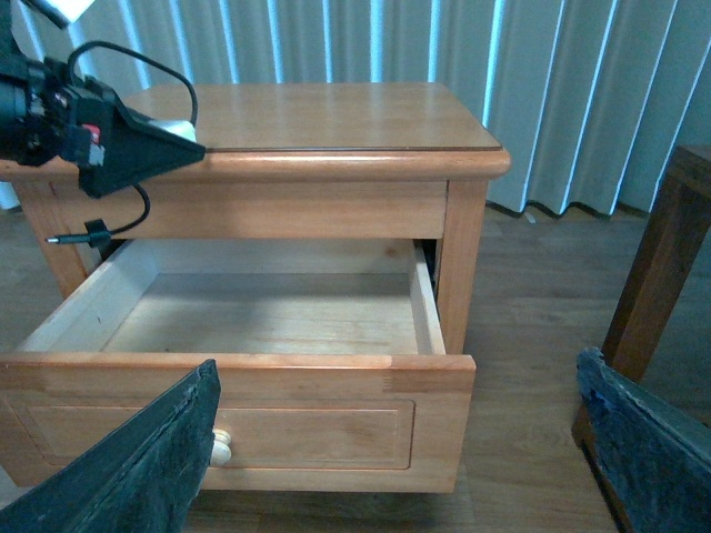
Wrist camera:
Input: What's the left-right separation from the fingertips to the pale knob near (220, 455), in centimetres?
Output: About 10.6 cm to the left, I think.
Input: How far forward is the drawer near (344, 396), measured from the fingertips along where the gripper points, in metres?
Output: Around 0.147 m to go.
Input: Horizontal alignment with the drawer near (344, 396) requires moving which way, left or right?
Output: Left, judging by the image.
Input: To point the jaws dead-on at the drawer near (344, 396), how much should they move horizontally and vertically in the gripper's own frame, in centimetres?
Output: Move the gripper 1.7 cm to the left and 16.0 cm down.
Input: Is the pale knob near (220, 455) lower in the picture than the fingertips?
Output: Yes.
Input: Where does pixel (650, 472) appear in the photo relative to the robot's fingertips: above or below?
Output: In the photo, pixel (650, 472) is below the robot's fingertips.
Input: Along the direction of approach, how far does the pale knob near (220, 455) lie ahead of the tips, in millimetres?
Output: 131 mm ahead.
